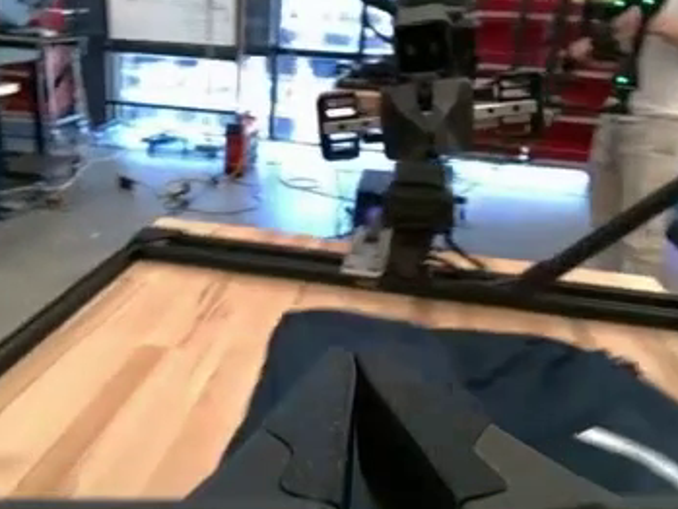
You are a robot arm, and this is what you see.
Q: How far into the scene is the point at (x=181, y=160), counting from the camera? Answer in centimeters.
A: 504.8 cm
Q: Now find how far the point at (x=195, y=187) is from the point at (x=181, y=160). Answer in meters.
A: 0.755 m
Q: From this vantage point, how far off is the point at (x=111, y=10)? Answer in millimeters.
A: 4807 mm
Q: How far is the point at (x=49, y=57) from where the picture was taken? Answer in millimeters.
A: 4419 mm
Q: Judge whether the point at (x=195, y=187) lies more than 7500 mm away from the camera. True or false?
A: False
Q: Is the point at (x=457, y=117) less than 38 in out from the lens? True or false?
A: True
